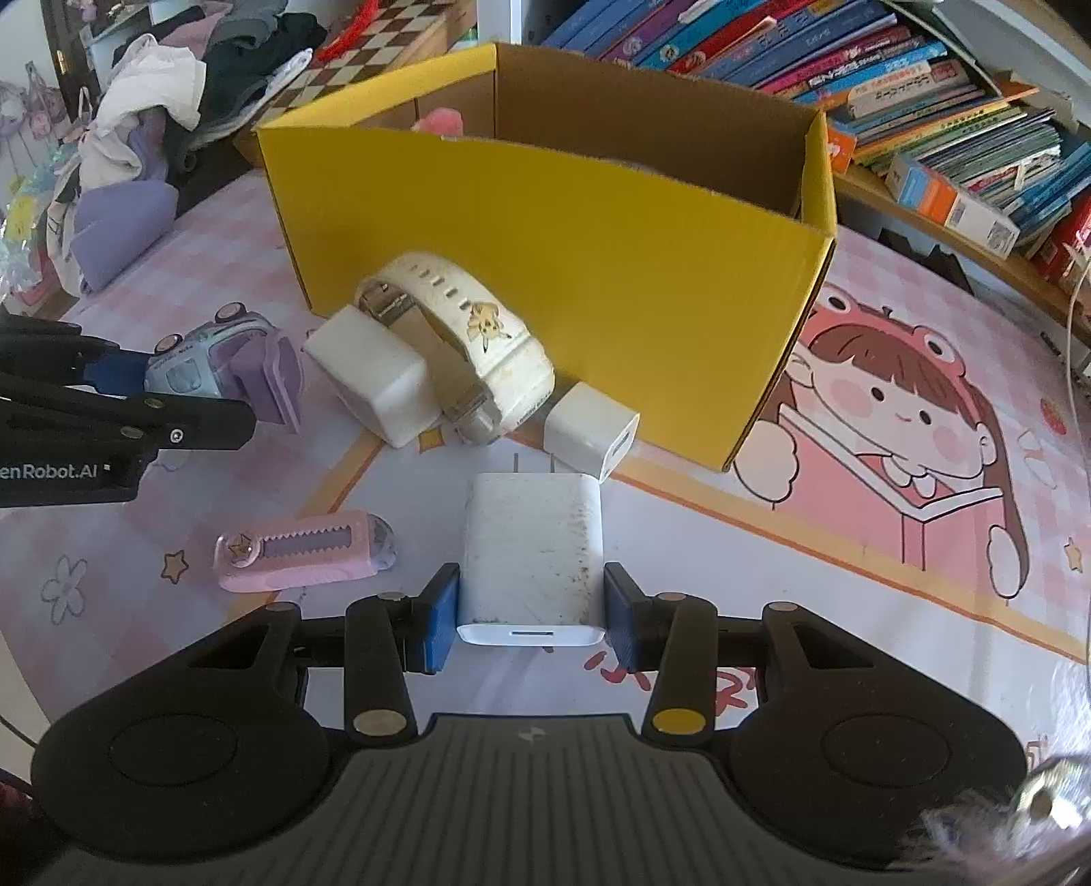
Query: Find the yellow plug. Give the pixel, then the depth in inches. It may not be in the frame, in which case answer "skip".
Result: skip
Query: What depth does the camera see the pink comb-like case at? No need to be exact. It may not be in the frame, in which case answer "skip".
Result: 7 in
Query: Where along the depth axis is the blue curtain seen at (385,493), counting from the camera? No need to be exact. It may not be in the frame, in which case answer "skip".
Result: skip
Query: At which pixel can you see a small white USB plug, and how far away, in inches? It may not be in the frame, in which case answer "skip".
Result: (590,430), 8 in
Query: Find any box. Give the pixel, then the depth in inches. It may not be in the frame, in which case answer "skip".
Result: (580,225), 6 in
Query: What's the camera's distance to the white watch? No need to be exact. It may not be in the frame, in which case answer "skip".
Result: 7 in
